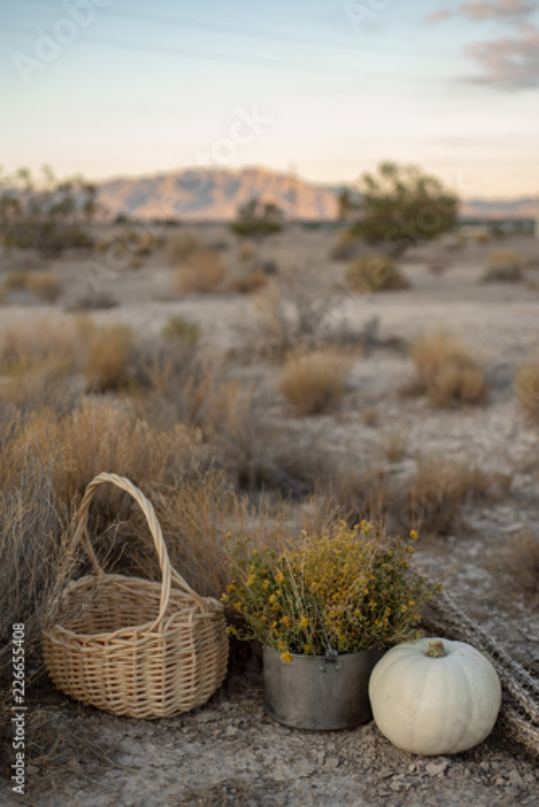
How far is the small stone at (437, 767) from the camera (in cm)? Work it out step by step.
Opposite edges: (425, 767), (448, 767)
True size ≈ 7.8 cm
Size in the image = 448 - 425 = 23 px
Focal length ≈ 870 px
Distance from the camera = focal length × true size / size in the image = 870 × 7.8 / 23 = 295.0 cm
